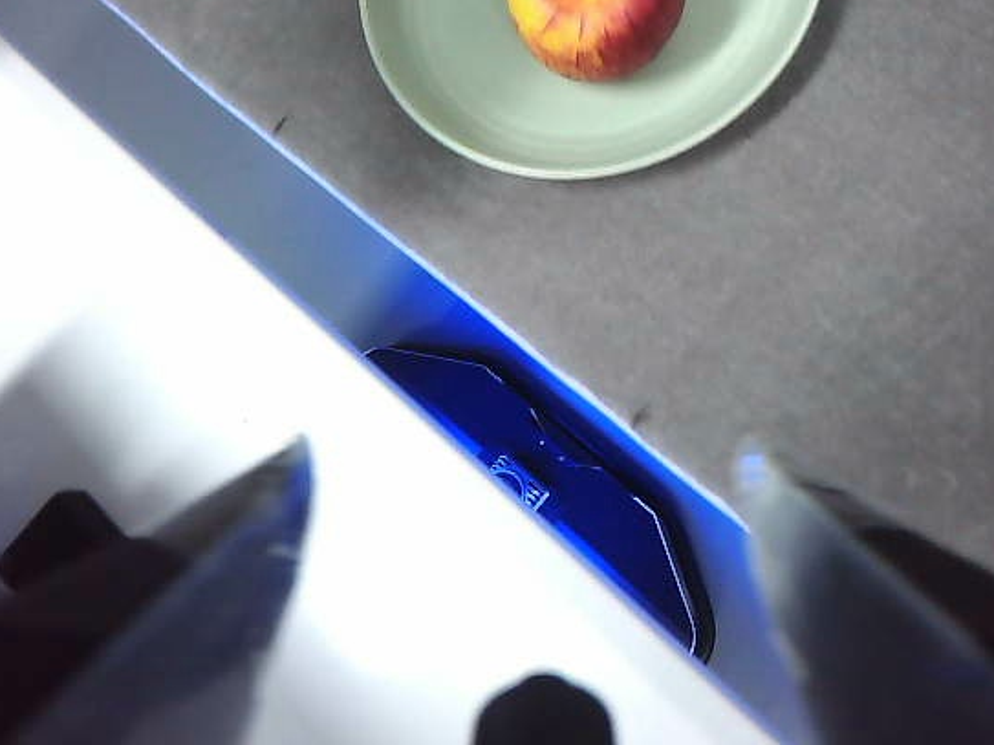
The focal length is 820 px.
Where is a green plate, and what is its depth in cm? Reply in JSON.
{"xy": [453, 59], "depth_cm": 38.6}
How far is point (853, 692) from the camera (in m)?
0.10
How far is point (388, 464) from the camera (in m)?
0.35
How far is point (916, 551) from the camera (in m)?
0.10
